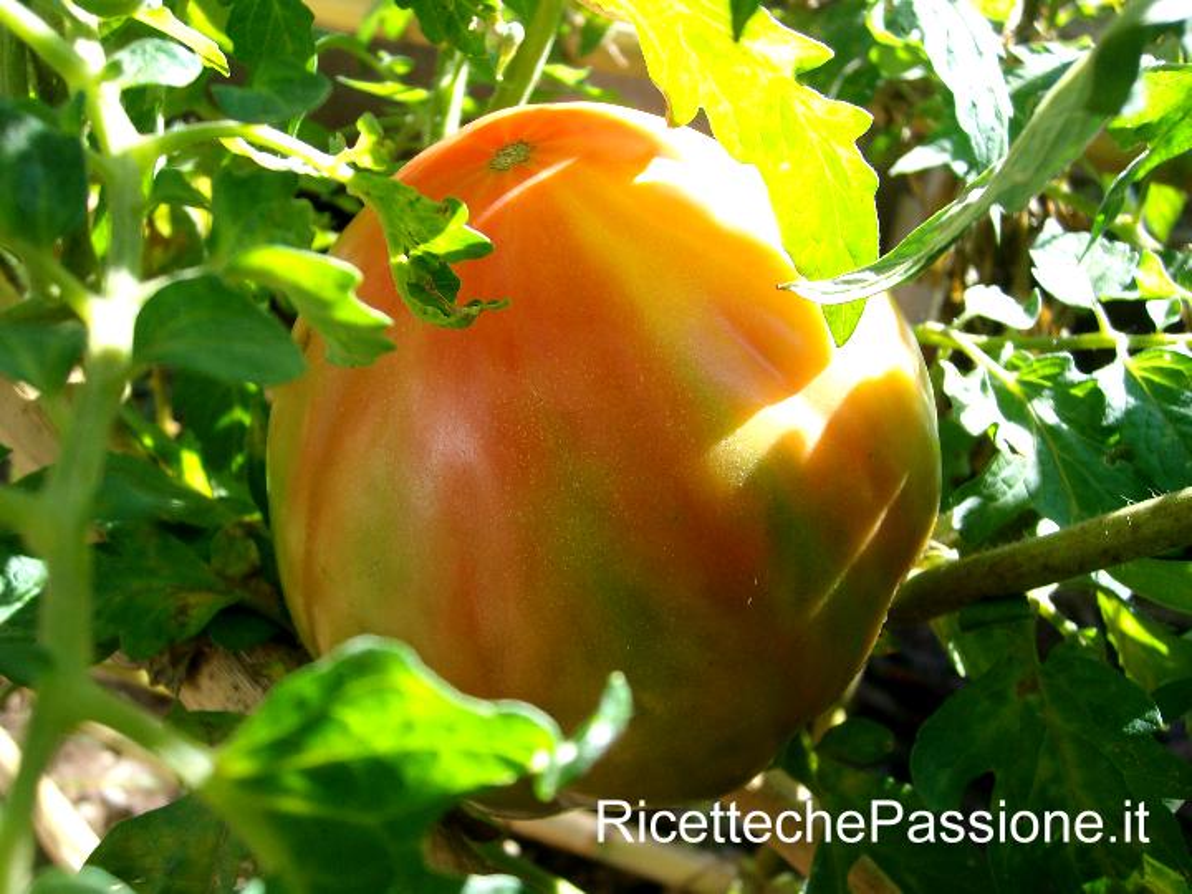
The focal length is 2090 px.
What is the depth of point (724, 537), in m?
0.34
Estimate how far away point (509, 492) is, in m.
0.33
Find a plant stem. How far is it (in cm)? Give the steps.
Pixel: (1052, 343)
Opposite edges: (916, 336), (1191, 343)
Size in the image = √((1191 - 916)² + (343 - 336)²) = 275 px
Real size ≈ 5.6 cm
Distance = focal length × real size / size in the image = 2090 × 5.6 / 275 = 42.6 cm
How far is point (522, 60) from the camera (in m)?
0.41
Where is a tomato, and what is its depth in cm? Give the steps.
Pixel: (613, 457)
Opposite edges: (404, 169), (826, 706)
Size in the image = √((826 - 404)² + (706 - 169)²) = 683 px
Real size ≈ 11.2 cm
Distance = focal length × real size / size in the image = 2090 × 11.2 / 683 = 34.3 cm
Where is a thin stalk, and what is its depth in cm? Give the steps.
Pixel: (146, 734)
Opposite edges: (80, 691), (209, 773)
Size in the image = √((209 - 80)² + (773 - 691)²) = 153 px
Real size ≈ 1.7 cm
Distance = focal length × real size / size in the image = 2090 × 1.7 / 153 = 23.2 cm
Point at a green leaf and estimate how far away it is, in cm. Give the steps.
Pixel: (366, 767)
Opposite edges: (224, 813), (542, 714)
Size in the image = √((542 - 224)² + (813 - 714)²) = 333 px
Real size ≈ 3.8 cm
Distance = focal length × real size / size in the image = 2090 × 3.8 / 333 = 23.8 cm
